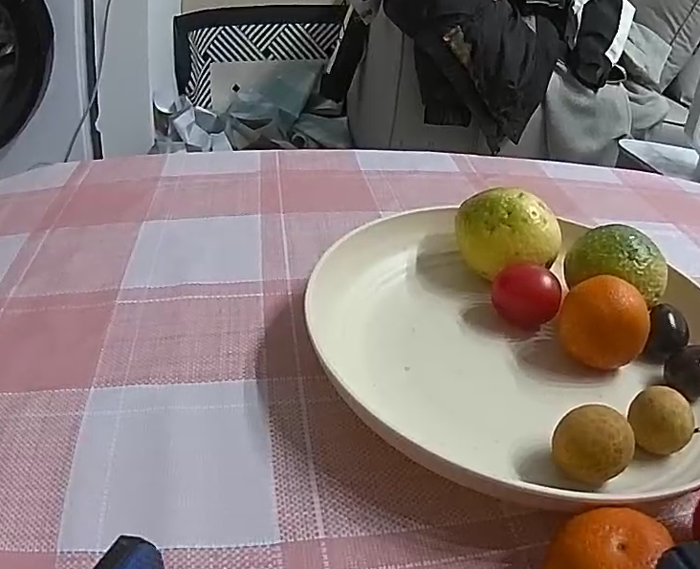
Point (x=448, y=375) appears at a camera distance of 0.232 m.
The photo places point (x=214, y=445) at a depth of 0.200 m.
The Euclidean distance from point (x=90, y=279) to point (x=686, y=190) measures 0.488 m.
